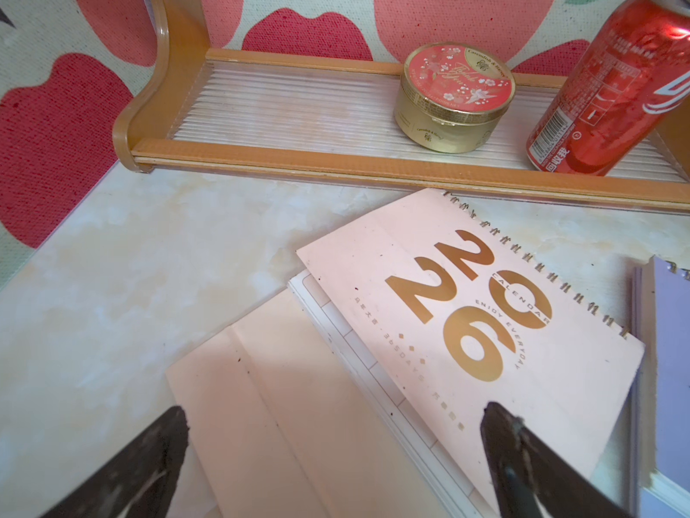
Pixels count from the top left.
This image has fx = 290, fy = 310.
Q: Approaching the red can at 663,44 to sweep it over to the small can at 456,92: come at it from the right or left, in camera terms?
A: right
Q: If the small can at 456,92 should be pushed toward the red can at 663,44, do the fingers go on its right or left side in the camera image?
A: left
